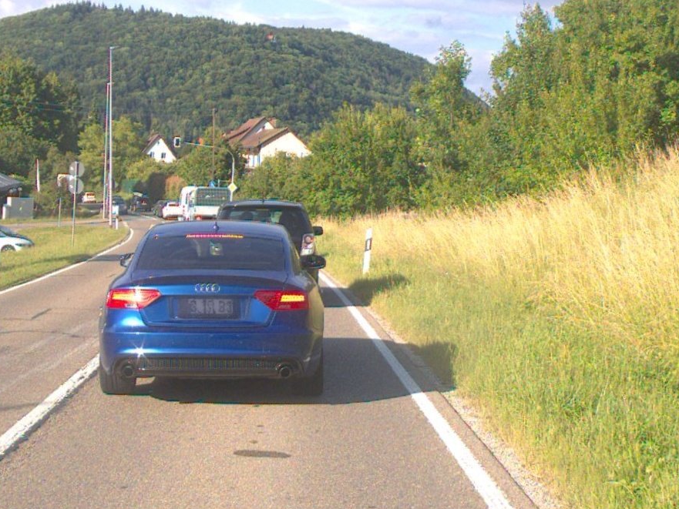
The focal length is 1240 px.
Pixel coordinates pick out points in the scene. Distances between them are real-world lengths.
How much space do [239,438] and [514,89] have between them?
27005mm

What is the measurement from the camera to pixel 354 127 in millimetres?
67402

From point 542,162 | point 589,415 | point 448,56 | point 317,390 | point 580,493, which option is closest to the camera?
point 580,493

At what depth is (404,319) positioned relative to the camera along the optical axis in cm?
1634

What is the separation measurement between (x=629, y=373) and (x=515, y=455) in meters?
2.76

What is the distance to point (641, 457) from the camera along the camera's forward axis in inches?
270

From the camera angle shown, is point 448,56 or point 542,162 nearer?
point 542,162

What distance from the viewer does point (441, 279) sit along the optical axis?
21513mm

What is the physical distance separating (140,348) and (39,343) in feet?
16.2

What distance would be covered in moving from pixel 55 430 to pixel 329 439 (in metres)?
1.87

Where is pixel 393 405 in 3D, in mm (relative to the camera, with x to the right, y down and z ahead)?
(427, 1131, 9843)

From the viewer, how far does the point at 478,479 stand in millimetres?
7158

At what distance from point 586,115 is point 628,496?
70.4 feet

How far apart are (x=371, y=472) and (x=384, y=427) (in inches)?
54.1

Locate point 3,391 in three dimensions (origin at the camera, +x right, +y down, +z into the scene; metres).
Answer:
(-2.73, 1.06, 10.15)

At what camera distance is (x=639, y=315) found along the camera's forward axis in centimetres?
1175

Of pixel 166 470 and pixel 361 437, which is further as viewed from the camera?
pixel 361 437

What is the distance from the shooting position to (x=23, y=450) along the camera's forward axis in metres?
7.84

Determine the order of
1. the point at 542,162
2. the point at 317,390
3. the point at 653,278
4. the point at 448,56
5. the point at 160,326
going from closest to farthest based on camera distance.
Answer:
the point at 160,326
the point at 317,390
the point at 653,278
the point at 542,162
the point at 448,56

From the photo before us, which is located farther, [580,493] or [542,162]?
[542,162]

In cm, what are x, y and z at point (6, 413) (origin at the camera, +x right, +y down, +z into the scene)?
(-243, 111, 913)

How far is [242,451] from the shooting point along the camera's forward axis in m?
7.89

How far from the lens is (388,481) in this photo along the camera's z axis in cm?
709
